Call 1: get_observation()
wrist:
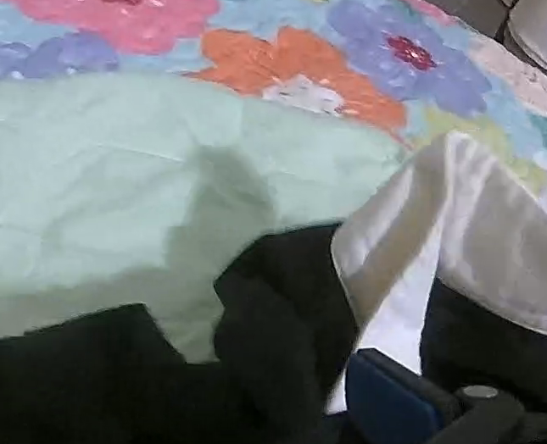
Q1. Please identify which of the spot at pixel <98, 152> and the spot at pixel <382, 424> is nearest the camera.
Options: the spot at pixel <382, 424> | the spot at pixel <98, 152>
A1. the spot at pixel <382, 424>

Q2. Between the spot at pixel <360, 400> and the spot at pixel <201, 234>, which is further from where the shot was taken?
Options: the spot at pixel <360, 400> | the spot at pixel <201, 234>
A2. the spot at pixel <201, 234>

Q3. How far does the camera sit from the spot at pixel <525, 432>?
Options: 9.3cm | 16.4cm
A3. 9.3cm

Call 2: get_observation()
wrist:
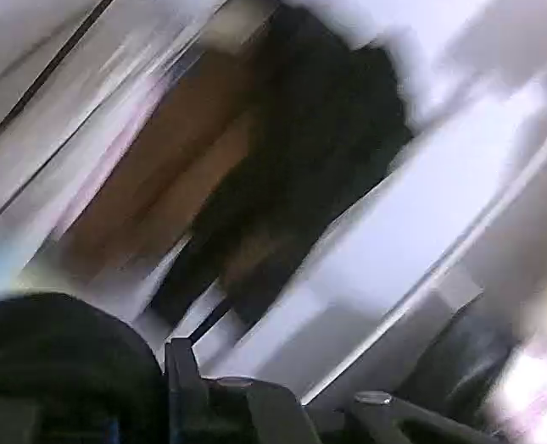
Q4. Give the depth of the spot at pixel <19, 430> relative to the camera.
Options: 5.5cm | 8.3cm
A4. 8.3cm

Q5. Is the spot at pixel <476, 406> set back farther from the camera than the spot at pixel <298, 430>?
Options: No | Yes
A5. Yes

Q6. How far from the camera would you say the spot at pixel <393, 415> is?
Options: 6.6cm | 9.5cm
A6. 9.5cm

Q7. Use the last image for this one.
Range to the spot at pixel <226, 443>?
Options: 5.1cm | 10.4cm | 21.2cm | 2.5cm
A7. 10.4cm

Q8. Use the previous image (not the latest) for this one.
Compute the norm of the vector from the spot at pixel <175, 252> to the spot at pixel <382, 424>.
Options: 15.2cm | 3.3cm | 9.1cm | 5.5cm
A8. 15.2cm

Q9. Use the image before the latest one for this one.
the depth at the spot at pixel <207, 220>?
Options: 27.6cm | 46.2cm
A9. 27.6cm

